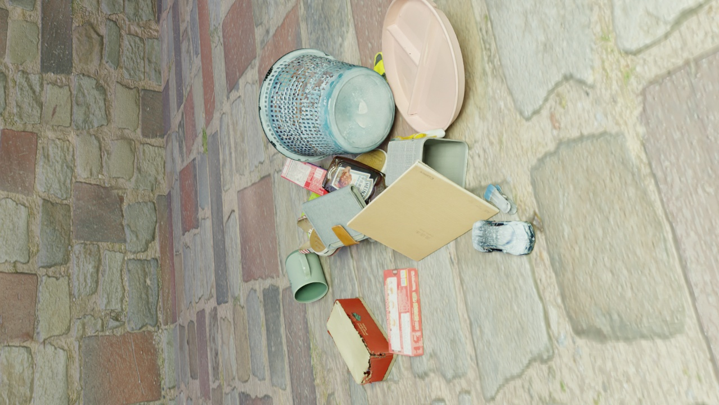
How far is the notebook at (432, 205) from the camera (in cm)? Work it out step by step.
Endpoints: (347, 226), (498, 211)
Actual span ~ 24.0 cm
Span in pixels = sqrt((498 - 347)**2 + (226 - 211)**2) = 152 px
Focal length ~ 520 px
Depth = focal length * actual span / span in pixels = 520 * 24.0 / 152 = 82.1 cm
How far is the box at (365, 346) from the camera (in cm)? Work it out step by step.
Endpoints: (336, 299), (381, 381)
Actual span ~ 18.4 cm
Span in pixels = sqrt((381 - 336)**2 + (381 - 299)**2) = 94 px
Depth = focal length * actual span / span in pixels = 520 * 18.4 / 94 = 101.8 cm
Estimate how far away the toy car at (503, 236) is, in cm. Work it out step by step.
Endpoints: (472, 237), (535, 238)
Actual span ~ 9.0 cm
Span in pixels = sqrt((535 - 472)**2 + (238 - 237)**2) = 63 px
Depth = focal length * actual span / span in pixels = 520 * 9.0 / 63 = 74.3 cm
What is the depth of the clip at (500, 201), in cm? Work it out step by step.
Endpoints: (486, 188), (516, 210)
Actual span ~ 5.5 cm
Span in pixels = sqrt((516 - 486)**2 + (210 - 188)**2) = 37 px
Depth = focal length * actual span / span in pixels = 520 * 5.5 / 37 = 77.3 cm
